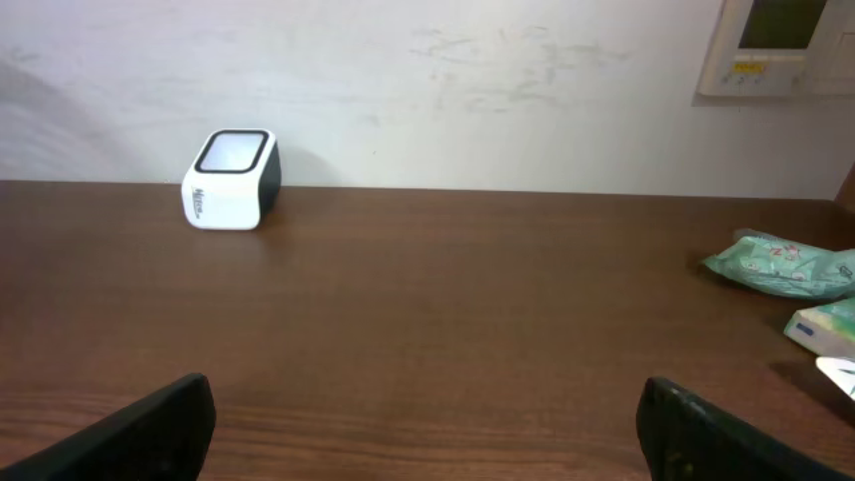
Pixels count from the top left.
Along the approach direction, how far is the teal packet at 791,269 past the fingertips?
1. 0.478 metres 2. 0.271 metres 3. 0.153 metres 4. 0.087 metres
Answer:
2
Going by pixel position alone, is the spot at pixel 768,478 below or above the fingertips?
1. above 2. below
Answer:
2
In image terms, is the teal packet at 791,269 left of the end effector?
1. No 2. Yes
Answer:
1
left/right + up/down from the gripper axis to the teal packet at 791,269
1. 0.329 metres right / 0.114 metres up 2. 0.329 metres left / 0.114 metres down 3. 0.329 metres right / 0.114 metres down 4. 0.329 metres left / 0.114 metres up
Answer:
3
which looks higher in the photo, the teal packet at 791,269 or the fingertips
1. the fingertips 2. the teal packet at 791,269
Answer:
2
